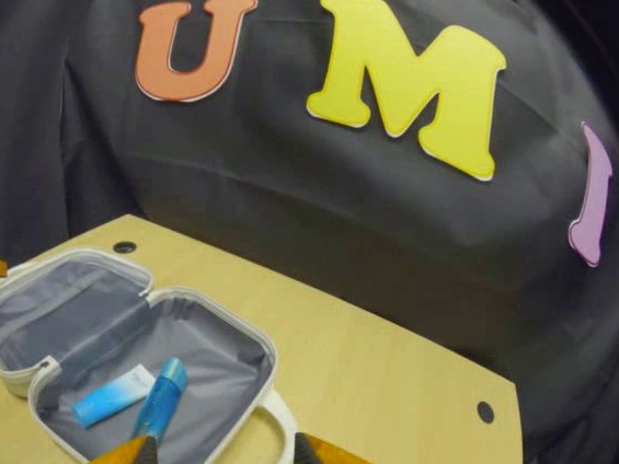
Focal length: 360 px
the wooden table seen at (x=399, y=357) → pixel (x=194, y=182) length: 53 cm
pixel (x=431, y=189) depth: 63 cm
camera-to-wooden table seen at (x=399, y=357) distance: 55 cm
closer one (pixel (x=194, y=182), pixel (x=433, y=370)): pixel (x=433, y=370)
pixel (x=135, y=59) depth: 59 cm
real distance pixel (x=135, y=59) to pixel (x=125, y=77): 5 cm
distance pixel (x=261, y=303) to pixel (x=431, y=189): 38 cm
